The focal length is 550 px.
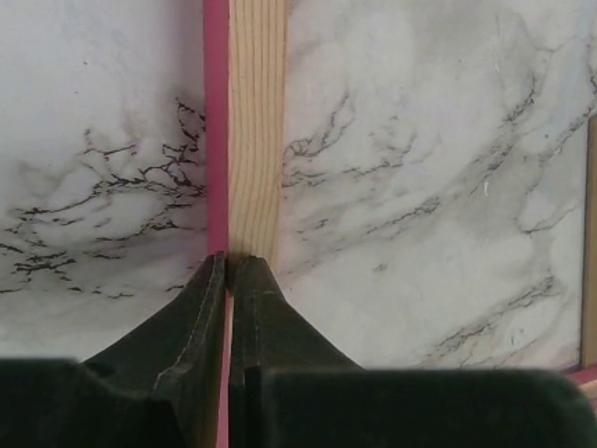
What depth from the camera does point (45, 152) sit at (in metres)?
0.131

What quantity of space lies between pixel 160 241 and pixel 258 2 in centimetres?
7.2

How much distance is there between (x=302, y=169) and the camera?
169mm

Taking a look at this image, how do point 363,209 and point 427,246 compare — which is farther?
point 427,246

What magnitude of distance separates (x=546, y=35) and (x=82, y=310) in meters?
0.177

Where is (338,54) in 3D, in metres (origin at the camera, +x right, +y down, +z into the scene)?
(0.012, -0.049, 0.157)

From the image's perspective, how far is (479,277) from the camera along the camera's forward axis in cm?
23.4

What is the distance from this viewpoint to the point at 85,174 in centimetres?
13.8

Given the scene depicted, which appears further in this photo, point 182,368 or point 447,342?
point 447,342

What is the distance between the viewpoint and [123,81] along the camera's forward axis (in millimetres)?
132

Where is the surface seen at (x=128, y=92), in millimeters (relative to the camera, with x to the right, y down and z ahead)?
(-43, -33, 134)

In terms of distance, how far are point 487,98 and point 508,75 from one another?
1.1 centimetres

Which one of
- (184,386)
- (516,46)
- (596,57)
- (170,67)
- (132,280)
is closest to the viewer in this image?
(184,386)

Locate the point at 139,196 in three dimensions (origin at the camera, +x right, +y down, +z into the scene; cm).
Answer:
(-4.4, -0.7, 14.8)

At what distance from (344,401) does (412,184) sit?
166 millimetres

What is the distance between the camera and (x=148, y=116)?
139 millimetres

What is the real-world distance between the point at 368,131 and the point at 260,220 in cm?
5.0

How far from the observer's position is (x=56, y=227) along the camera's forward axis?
14.0 cm

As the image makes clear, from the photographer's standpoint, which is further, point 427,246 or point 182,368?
point 427,246

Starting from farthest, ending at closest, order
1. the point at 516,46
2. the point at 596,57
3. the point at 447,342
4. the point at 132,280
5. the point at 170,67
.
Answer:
the point at 447,342
the point at 596,57
the point at 516,46
the point at 132,280
the point at 170,67

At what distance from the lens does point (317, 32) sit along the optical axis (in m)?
0.151

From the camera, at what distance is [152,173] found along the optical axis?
0.480 feet

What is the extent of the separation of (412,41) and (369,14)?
0.061 ft
